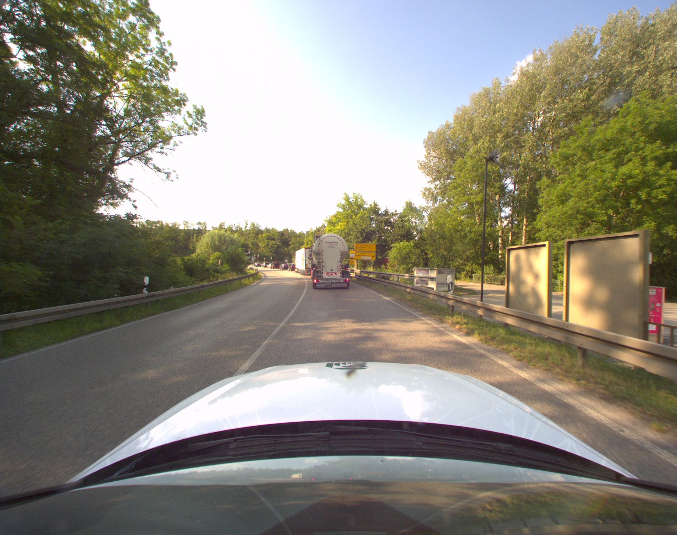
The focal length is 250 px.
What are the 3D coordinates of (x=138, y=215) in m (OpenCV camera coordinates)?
(-15.63, -3.81, 19.31)

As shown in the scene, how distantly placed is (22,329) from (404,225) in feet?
126

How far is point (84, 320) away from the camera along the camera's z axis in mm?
6863

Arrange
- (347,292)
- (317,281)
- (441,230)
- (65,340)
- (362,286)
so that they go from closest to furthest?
(65,340) < (347,292) < (317,281) < (362,286) < (441,230)

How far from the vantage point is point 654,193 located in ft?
54.9

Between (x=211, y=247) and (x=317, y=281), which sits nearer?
(x=317, y=281)

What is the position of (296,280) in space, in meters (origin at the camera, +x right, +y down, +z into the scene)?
(-4.96, 1.54, 26.60)

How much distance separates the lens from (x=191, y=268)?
2889 cm

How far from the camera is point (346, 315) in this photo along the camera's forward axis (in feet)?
26.3

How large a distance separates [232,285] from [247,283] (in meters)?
3.31

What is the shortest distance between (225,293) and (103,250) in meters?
7.39

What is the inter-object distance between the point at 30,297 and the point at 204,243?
53.5 metres

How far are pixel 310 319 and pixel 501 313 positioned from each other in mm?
4838

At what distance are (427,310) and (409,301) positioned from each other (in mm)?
2344

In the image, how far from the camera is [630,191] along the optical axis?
19195 mm

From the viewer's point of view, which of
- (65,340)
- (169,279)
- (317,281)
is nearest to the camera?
(65,340)

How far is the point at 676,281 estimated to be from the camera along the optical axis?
20.2m

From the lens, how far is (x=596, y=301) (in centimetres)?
451

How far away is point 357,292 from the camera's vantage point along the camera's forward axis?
49.0ft

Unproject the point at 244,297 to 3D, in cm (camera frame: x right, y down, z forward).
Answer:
(-511, 160, 1314)

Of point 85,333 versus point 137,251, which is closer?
point 85,333

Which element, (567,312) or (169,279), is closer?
(567,312)

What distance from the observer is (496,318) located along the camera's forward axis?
5421 millimetres
